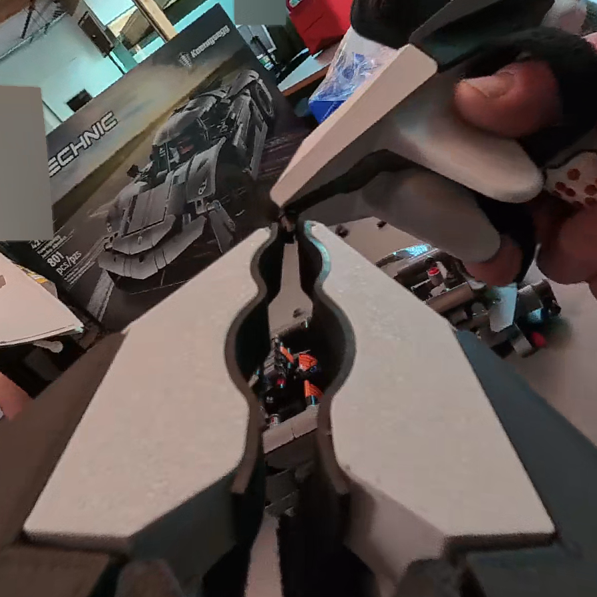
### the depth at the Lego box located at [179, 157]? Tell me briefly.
The depth is 0.653 metres.

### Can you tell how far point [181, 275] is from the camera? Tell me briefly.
It's 0.667 metres away.

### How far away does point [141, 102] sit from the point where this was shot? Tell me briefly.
Point [141, 102] sits about 0.623 metres away.

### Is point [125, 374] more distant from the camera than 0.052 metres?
Yes.

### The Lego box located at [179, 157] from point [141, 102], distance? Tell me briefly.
It comes to 0.075 metres.

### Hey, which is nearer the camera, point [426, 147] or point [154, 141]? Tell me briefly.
That's point [426, 147].

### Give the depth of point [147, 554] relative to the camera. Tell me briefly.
It's 0.063 metres away.

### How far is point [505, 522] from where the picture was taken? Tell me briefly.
I'd estimate 0.066 metres.

